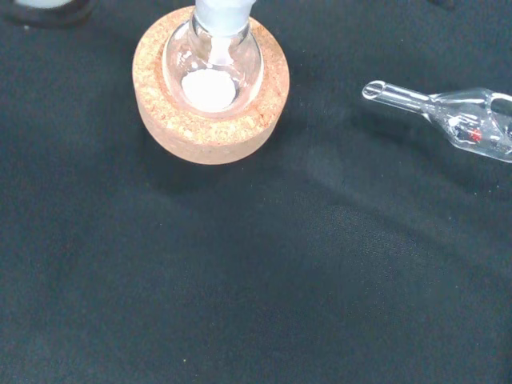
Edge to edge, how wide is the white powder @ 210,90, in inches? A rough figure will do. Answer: 1 inch
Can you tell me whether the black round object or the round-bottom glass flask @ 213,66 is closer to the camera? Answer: the round-bottom glass flask
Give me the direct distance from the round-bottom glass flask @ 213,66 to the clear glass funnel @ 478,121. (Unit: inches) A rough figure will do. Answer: 6 inches
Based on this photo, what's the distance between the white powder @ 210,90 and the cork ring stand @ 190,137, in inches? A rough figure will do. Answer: 1 inch
